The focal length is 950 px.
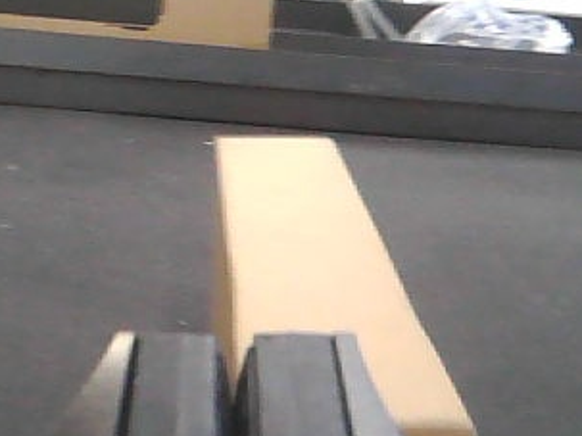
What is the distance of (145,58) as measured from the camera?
0.915 metres

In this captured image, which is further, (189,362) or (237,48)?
(237,48)

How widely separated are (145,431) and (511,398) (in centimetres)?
47.2

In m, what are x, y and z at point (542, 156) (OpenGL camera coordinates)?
(0.249, 0.062, -0.966)

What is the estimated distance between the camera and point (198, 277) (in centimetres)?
62.6

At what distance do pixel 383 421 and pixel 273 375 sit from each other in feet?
0.042

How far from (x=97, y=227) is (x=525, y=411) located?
318 mm

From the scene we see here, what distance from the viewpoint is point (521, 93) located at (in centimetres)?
97.3

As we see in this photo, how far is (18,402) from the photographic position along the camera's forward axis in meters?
0.479

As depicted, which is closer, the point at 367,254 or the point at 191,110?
the point at 367,254

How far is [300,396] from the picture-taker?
0.350 ft

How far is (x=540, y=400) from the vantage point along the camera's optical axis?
1.796 ft

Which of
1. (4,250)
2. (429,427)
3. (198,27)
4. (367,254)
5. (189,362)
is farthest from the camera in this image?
(198,27)

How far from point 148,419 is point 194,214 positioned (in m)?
0.629

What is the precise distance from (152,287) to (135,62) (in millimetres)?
372

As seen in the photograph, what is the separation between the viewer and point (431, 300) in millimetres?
645

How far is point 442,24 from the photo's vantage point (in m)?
1.768

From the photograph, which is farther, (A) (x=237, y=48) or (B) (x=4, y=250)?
(A) (x=237, y=48)

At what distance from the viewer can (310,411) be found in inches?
4.11

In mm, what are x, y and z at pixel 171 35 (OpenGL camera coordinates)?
(-119, 184, -940)

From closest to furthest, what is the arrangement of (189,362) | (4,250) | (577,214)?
(189,362) → (4,250) → (577,214)

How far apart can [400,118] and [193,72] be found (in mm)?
217

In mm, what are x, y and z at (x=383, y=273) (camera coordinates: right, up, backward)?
(29, -18, -311)
